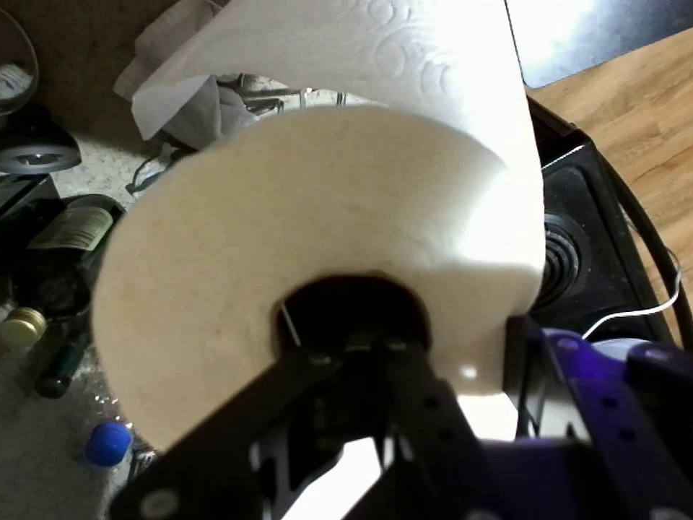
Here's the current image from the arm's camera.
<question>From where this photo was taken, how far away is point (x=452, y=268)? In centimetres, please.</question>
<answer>13.3</answer>
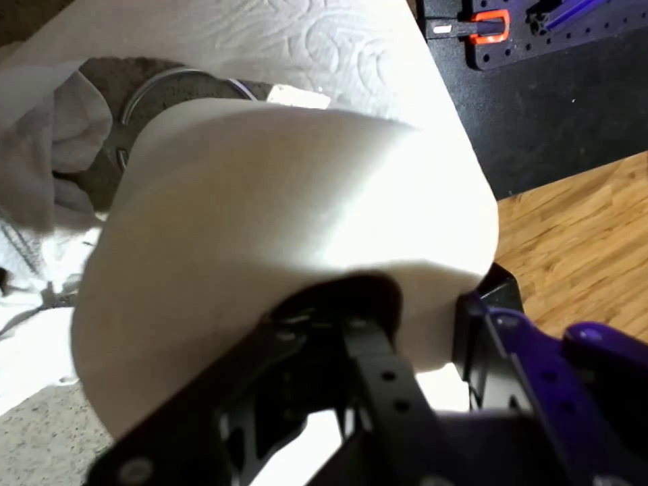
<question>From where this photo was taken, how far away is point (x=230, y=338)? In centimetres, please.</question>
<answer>13.6</answer>
